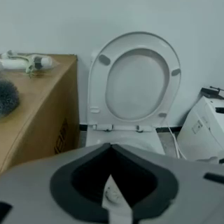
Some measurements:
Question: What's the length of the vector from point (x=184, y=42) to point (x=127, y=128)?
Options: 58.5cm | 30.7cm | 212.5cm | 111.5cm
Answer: 58.5cm

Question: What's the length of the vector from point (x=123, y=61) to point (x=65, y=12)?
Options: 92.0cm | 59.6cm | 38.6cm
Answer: 38.6cm

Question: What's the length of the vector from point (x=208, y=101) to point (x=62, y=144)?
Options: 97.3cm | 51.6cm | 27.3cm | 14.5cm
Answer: 97.3cm

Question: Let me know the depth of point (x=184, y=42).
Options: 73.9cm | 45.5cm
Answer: 45.5cm

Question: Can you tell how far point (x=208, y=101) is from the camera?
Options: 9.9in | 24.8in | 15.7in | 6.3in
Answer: 24.8in

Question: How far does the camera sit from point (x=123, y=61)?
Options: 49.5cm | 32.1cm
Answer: 32.1cm

